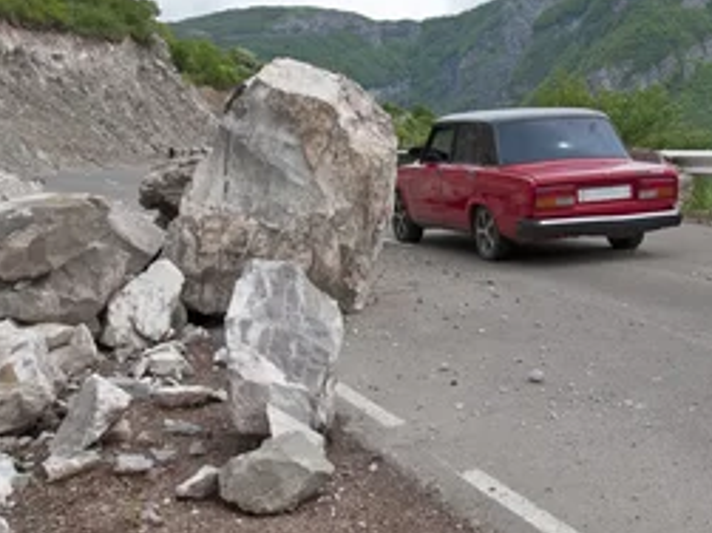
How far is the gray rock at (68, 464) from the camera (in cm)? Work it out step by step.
Opposite edges: (41, 467), (102, 459)
Actual size ~ 28.4 cm
Size in pixels = sqrt((102 - 41)**2 + (467 - 459)**2) = 62 px
Focal length ~ 1080 px
Depth = focal length * actual size / size in pixels = 1080 * 28.4 / 62 = 494.7 cm
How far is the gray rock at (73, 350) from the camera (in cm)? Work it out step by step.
Opposite edges: (61, 327), (88, 371)
Actual size ~ 32.1 cm
Size in pixels = sqrt((88 - 61)**2 + (371 - 327)**2) = 52 px
Depth = focal length * actual size / size in pixels = 1080 * 32.1 / 52 = 666.7 cm
